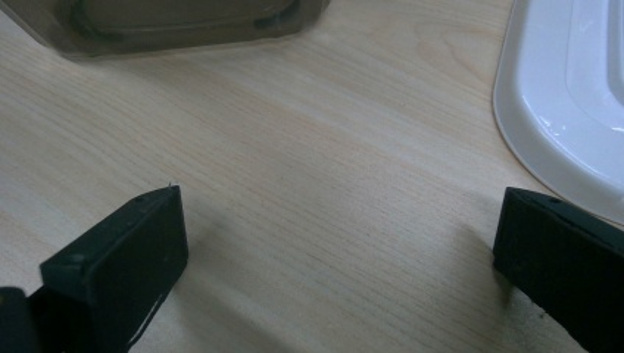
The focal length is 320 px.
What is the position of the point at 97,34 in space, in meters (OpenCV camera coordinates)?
(-0.080, -0.053, 0.119)

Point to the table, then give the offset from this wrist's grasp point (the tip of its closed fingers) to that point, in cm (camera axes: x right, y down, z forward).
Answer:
(331, 183), offset (-0.2, -0.4, -0.4)

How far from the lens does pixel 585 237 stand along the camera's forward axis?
0.200ft

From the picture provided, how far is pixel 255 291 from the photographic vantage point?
0.305 feet

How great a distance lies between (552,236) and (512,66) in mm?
79

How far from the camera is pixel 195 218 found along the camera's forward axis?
0.338 ft

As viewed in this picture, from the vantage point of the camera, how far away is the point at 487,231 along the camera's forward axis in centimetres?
10.1

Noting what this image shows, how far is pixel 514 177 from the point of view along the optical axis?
4.33 inches

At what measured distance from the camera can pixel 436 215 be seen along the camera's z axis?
0.10m

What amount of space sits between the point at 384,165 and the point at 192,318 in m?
0.08

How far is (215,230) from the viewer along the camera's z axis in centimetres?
10.1

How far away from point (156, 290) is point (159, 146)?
63 millimetres

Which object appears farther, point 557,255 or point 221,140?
point 221,140

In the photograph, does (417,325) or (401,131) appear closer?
(417,325)

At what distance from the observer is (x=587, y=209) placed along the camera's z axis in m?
0.11

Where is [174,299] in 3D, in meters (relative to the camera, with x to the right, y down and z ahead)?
(-0.040, 0.036, 0.092)

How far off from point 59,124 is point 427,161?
0.449 feet

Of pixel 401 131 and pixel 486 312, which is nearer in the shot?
pixel 486 312
